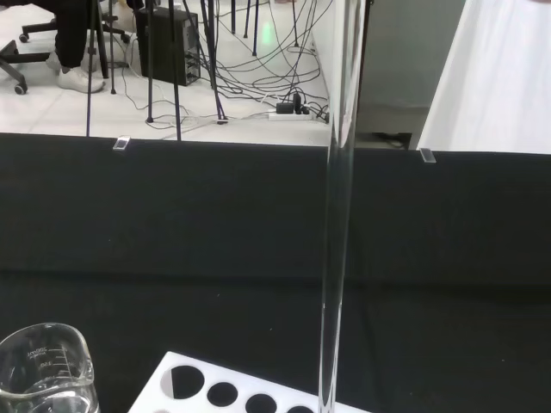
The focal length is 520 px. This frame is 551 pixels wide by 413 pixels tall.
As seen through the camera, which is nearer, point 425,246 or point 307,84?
point 425,246

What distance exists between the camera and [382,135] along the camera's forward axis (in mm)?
2466

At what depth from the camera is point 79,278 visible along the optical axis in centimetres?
58.2

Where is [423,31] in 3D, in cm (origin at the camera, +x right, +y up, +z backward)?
(57.4, 69.9, -210.0)

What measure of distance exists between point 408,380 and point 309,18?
123.40 inches

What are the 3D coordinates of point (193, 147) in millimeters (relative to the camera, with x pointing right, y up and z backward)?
(-137, 97, -849)

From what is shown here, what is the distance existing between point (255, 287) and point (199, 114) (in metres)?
2.176

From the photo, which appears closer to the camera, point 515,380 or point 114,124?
point 515,380

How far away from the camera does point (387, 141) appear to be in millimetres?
2475

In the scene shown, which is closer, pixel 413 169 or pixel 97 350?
pixel 97 350

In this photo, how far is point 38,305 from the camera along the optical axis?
54.5 centimetres

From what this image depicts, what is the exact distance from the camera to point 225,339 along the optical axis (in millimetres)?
523

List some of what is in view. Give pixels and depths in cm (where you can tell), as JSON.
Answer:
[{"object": "beaker", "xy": [43, 371]}, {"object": "rod", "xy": [337, 216]}, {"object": "rack", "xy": [250, 391], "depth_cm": 36.4}]

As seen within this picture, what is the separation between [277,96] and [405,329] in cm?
246.4

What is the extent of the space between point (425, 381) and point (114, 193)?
0.467 m

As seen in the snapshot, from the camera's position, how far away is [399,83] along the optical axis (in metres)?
2.224

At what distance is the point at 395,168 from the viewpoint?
0.832m

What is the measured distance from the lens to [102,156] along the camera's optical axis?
0.807 meters
